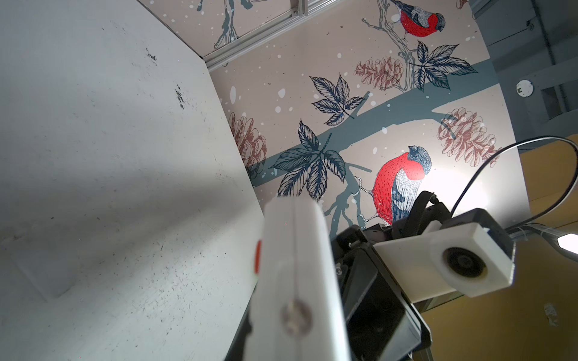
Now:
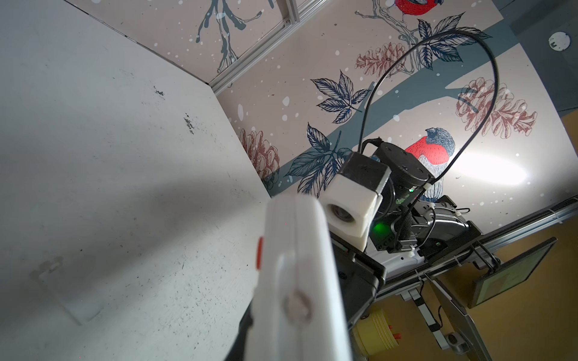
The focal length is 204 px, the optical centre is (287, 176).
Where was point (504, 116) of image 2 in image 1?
[476, 146]
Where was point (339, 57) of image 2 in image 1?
[340, 60]
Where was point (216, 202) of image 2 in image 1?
[201, 184]
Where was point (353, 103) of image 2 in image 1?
[347, 108]
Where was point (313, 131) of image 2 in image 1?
[305, 129]
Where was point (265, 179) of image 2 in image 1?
[249, 168]
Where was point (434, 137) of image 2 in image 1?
[415, 154]
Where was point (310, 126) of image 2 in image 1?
[302, 123]
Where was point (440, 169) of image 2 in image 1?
[415, 185]
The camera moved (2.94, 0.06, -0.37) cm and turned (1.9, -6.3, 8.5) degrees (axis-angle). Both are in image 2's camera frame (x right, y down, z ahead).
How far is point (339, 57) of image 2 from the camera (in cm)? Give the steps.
In image 1: (340, 60)
Lens distortion: small, but non-square pixels can throw off triangulation
Depth: about 76.2 cm
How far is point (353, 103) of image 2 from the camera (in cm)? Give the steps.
In image 1: (347, 108)
Lens distortion: small
With the camera's turn undone = (347, 108) rotated by (-1.9, 6.3, -8.5) degrees = (361, 103)
Parallax in x = 361 - 353 = 8 px, too small to triangulate
Depth: about 76.0 cm
